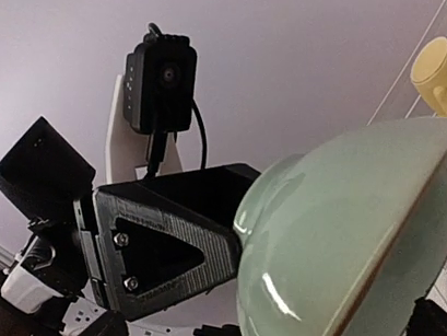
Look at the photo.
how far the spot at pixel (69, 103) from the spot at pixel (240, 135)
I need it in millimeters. 274 mm.
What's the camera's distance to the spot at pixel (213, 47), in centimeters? 51.4 cm.
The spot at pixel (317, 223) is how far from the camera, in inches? 3.3 in.
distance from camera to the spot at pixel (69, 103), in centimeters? 55.9 cm.
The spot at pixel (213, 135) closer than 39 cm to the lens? No.
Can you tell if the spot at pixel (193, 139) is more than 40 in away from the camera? No.
